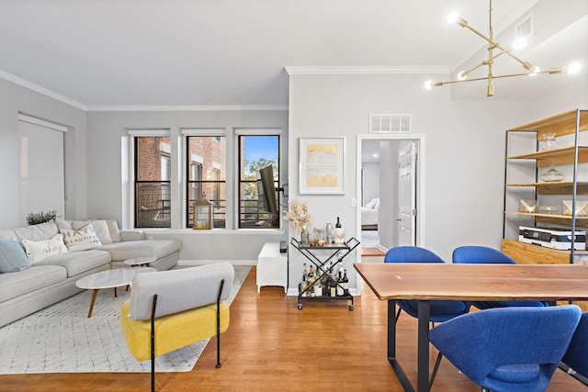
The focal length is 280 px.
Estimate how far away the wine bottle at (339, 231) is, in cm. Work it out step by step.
Opposite edges: (338, 216), (338, 243)
Physical span ≈ 34.0 cm
Span in pixels = 243 - 216 = 27 px
Depth = focal length * physical span / span in pixels = 280 * 34.0 / 27 = 352.6 cm
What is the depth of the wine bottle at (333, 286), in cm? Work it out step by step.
Opposite edges: (333, 276), (333, 297)
Physical span ≈ 25.7 cm
Span in pixels = 297 - 276 = 21 px
Depth = focal length * physical span / span in pixels = 280 * 25.7 / 21 = 342.7 cm
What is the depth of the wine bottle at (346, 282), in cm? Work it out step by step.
Opposite edges: (344, 269), (346, 295)
Physical span ≈ 31.4 cm
Span in pixels = sqrt((346 - 344)^2 + (295 - 269)^2) = 26 px
Depth = focal length * physical span / span in pixels = 280 * 31.4 / 26 = 338.2 cm
